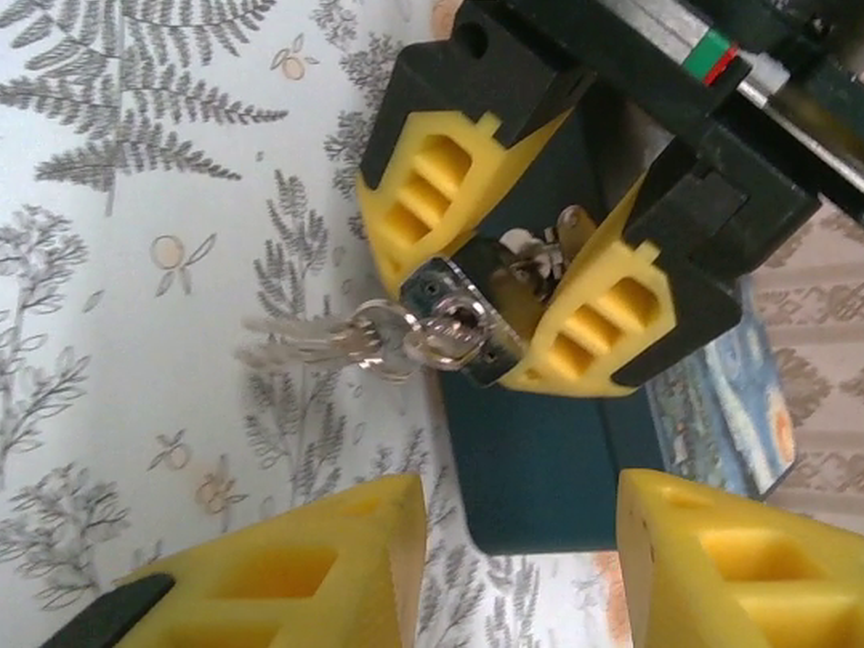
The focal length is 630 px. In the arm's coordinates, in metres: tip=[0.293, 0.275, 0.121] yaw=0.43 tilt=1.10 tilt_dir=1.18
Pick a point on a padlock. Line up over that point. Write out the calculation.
Padlock: at (443, 311)
Going straight down, the gripper lands at: (164, 466)
Error right in the image ≈ 0.020 m
Error up in the image ≈ 0.034 m
Image right, in the arm's axes = (cos(yaw), sin(yaw)) = (cos(0.43), sin(0.43)) = (0.909, 0.417)
Image up, in the arm's axes = (-sin(yaw), cos(yaw)) = (-0.417, 0.909)
Move = error right × image right + error up × image up = 0.020 × (0.909, 0.417) + 0.034 × (-0.417, 0.909) = (0.004, 0.039) m
Goal = tip + move = (0.293, 0.275) + (0.004, 0.039) = (0.297, 0.314) m
Length of the move = √(0.004² + 0.039²) = 0.039 m
Lined up before the move (within 0.02 m)? 0.039 ≥ 0.02, so no
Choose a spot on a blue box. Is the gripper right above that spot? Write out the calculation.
Blue box: at (542, 488)
Going straight down, the gripper lands at: (164, 466)
Error right in the image ≈ 0.084 m
Error up in the image ≈ -0.011 m
Image right, in the arm's axes = (cos(yaw), sin(yaw)) = (cos(0.43), sin(0.43)) = (0.909, 0.417)
Image up, in the arm's axes = (-sin(yaw), cos(yaw)) = (-0.417, 0.909)
Move = error right × image right + error up × image up = 0.084 × (0.909, 0.417) + (-0.011) × (-0.417, 0.909) = (0.081, 0.025) m
Goal = tip + move = (0.293, 0.275) + (0.081, 0.025) = (0.374, 0.300) m
Length of the move = √(0.081² + 0.025²) = 0.085 m
Lined up (within 0.02 m)? 0.085 ≥ 0.02, so no
